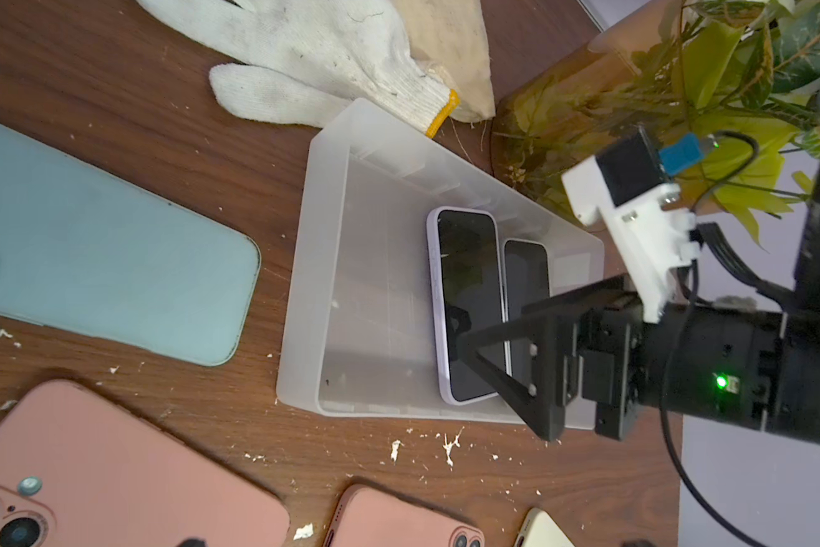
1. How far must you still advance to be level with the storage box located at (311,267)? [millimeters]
Roughly 180 mm ahead of the tips.
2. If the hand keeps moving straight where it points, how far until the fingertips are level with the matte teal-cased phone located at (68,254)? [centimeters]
Still 12.5 cm.
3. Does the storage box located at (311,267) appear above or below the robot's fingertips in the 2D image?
The storage box located at (311,267) appears above the robot's fingertips in the 2D image.
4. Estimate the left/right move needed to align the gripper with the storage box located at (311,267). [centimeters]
That's 6.0 cm left.
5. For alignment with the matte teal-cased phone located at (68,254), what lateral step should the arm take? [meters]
About 0.162 m left.
